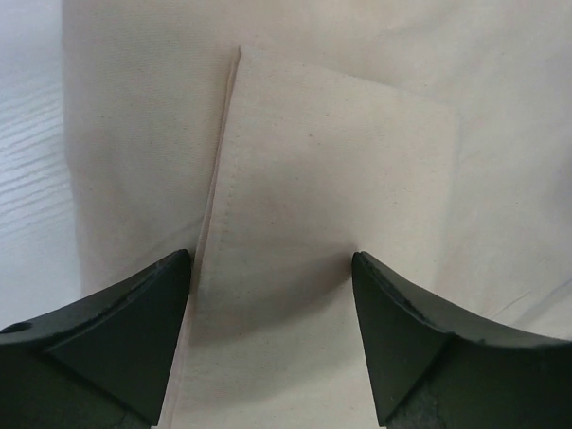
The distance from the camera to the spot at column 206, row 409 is six inches.
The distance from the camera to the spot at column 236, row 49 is six inches.
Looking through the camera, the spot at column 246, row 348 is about six inches away.
